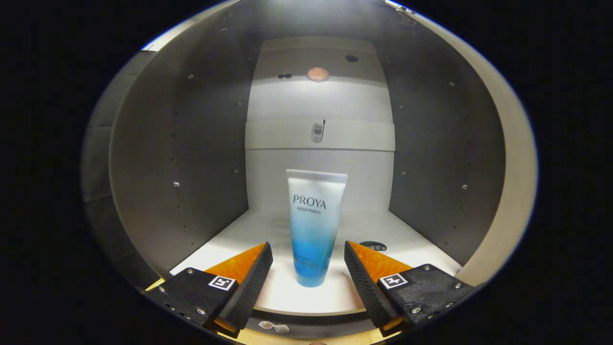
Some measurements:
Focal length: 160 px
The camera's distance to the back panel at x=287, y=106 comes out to 311mm.
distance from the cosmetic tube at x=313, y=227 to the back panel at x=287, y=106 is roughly 309mm
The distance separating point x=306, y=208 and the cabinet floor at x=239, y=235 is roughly 189mm.
